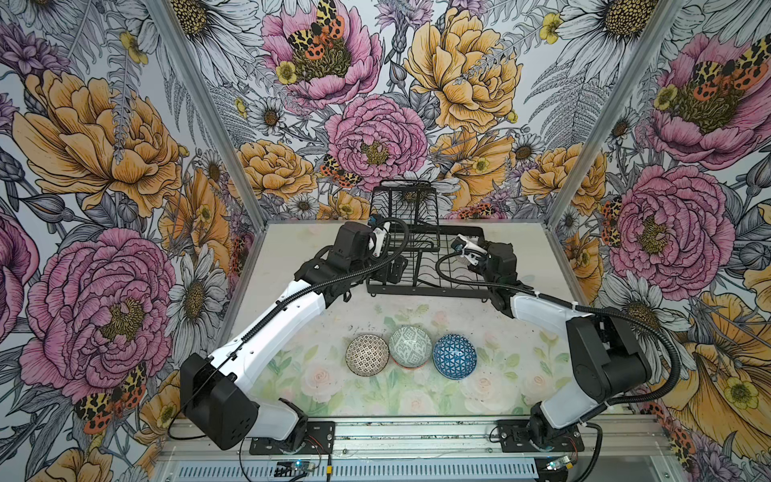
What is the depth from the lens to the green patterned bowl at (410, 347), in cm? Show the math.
Edge pixels: (395, 362), (425, 332)
Actual span ≈ 11.6 cm
Apparent span = √((425 − 395)² + (362 − 332)²) = 42 px
Focal length ≈ 310 px
Distance from the camera = focal length × actual span ÷ apparent span = 310 × 11.6 ÷ 42 = 85.6 cm
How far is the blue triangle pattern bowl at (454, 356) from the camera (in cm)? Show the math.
Edge pixels: (438, 340), (471, 372)
Actual span ≈ 11.9 cm
Apparent span = √((471 − 438)² + (372 − 340)²) = 46 px
Distance from the camera = focal length × actual span ÷ apparent span = 310 × 11.9 ÷ 46 = 80.2 cm
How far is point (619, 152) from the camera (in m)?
0.91
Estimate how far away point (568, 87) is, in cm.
88.6
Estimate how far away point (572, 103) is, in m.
0.92
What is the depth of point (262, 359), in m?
0.45
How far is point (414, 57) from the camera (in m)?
0.83
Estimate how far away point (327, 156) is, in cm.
105.1
